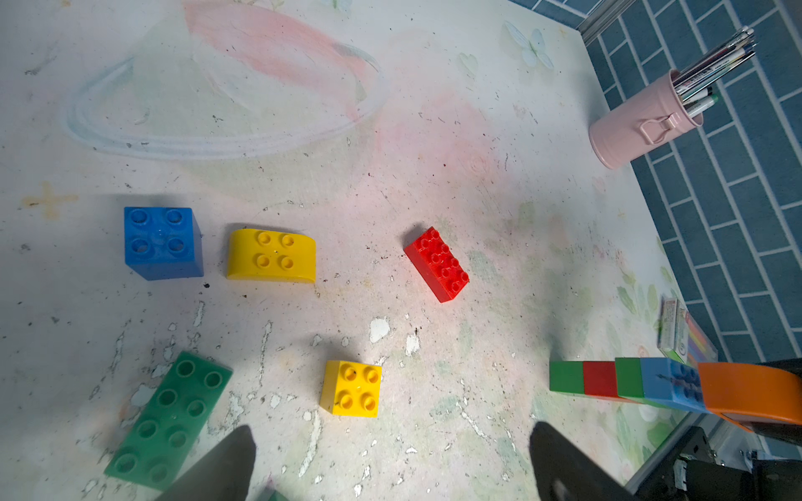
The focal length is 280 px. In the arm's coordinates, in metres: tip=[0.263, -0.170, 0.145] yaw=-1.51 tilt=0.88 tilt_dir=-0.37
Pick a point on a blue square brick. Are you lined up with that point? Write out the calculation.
Blue square brick: at (163, 234)
Where the gripper would land if it went straight down: (310, 391)
Gap right in the picture ≈ -0.098 m
Gap up in the picture ≈ 0.087 m
Picture right, in the arm's axes = (cos(yaw), sin(yaw)) = (cos(-1.51), sin(-1.51)) = (0.061, -0.998)
Picture up, in the arm's axes = (-sin(yaw), cos(yaw)) = (0.998, 0.061)
Move = gap right × picture right + gap up × picture up = -0.098 × (0.061, -0.998) + 0.087 × (0.998, 0.061) = (0.081, 0.103) m
New position = tip + move = (0.263, -0.170) + (0.081, 0.103) = (0.344, -0.067) m
Distance to move = √(0.081² + 0.103²) = 0.131 m
Lined up (within 0.02 m)? 0.131 ≥ 0.02, so no
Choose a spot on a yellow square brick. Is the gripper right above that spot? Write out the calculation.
Yellow square brick: at (352, 381)
Where the gripper would land if it went straight down: (310, 391)
Gap right in the picture ≈ 0.019 m
Gap up in the picture ≈ 0.008 m
Picture right, in the arm's axes = (cos(yaw), sin(yaw)) = (cos(-1.51), sin(-1.51)) = (0.061, -0.998)
Picture up, in the arm's axes = (-sin(yaw), cos(yaw)) = (0.998, 0.061)
Move = gap right × picture right + gap up × picture up = 0.019 × (0.061, -0.998) + 0.008 × (0.998, 0.061) = (0.009, -0.018) m
New position = tip + move = (0.263, -0.170) + (0.009, -0.018) = (0.272, -0.188) m
Distance to move = √(0.009² + (-0.018)²) = 0.02012 m
Lined up (within 0.02 m)? 0.02012 ≥ 0.02, so no
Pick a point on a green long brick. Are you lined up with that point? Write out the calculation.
Green long brick: at (148, 458)
Where the gripper would land if it went straight down: (310, 391)
Gap right in the picture ≈ -0.087 m
Gap up in the picture ≈ -0.026 m
Picture right, in the arm's axes = (cos(yaw), sin(yaw)) = (cos(-1.51), sin(-1.51)) = (0.061, -0.998)
Picture up, in the arm's axes = (-sin(yaw), cos(yaw)) = (0.998, 0.061)
Move = gap right × picture right + gap up × picture up = -0.087 × (0.061, -0.998) + (-0.026) × (0.998, 0.061) = (-0.031, 0.085) m
New position = tip + move = (0.263, -0.170) + (-0.031, 0.085) = (0.232, -0.085) m
Distance to move = √((-0.031)² + 0.085²) = 0.090 m
Lined up (within 0.02 m)? 0.090 ≥ 0.02, so no
